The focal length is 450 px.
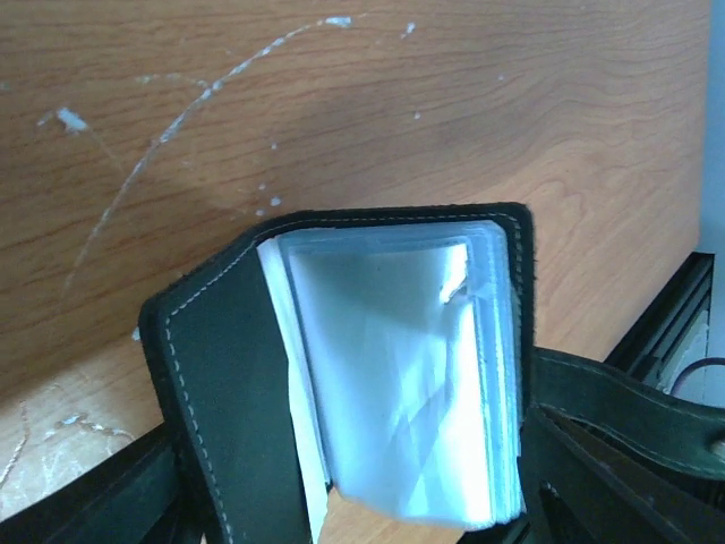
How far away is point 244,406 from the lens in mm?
96

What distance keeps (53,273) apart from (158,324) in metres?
0.053

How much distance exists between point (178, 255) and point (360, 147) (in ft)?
0.248

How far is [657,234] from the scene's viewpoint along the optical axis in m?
0.398

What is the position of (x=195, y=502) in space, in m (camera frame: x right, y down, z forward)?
(-0.030, 0.042, 0.080)

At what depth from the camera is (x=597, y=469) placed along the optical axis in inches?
2.60

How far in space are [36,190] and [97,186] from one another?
0.013 metres

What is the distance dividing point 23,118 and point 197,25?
0.050 meters

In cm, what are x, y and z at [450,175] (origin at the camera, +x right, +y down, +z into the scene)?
(4.1, -4.4, 19.7)

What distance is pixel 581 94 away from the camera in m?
0.269

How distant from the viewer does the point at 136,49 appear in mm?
111

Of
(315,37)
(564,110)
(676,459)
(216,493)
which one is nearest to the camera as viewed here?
(216,493)

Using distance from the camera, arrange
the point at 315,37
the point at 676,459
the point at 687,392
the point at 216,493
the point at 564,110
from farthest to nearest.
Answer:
1. the point at 687,392
2. the point at 564,110
3. the point at 315,37
4. the point at 676,459
5. the point at 216,493

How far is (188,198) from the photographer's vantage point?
0.407ft

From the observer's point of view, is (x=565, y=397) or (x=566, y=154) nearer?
(x=565, y=397)

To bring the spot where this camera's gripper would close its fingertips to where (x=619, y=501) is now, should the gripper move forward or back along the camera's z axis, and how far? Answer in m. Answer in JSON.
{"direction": "back", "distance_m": 0.034}

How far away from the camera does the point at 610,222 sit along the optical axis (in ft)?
1.058

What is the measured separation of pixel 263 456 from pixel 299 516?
0.029 metres

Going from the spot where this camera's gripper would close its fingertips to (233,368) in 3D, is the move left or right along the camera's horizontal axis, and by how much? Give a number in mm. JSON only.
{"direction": "left", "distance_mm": 28}

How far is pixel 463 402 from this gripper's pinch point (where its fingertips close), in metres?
0.033

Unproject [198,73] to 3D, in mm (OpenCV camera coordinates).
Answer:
(-44, -55, 121)

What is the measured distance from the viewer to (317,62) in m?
0.145

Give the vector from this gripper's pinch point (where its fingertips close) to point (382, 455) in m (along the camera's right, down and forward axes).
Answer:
(0.005, 0.016, 0.030)

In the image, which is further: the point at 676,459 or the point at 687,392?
the point at 687,392

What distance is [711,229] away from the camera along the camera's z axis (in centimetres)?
51.9

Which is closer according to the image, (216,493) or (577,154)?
(216,493)

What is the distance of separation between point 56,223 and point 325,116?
0.284ft
